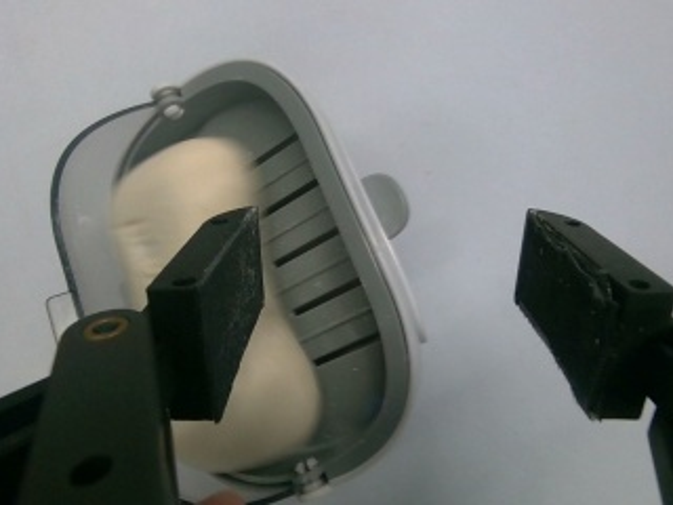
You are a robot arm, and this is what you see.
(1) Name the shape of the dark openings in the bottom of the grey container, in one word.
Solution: Slots
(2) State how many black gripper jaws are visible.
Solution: There are two black gripper jaws visible.
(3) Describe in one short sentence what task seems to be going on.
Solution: The gripper seems to be putting a cream-coloured bar into an open grey soap dish or taking it out.
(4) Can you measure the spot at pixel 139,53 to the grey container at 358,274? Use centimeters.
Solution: Around 14.3 cm.
